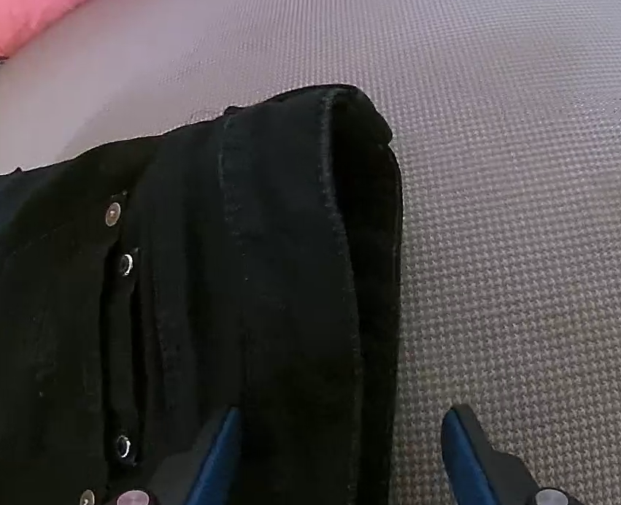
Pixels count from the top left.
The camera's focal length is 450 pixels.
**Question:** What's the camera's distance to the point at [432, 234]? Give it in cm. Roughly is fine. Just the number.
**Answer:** 16

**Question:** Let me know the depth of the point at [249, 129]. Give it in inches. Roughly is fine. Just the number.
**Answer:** 5

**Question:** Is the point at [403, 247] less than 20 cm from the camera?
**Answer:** Yes

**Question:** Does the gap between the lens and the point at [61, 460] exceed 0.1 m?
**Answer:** Yes

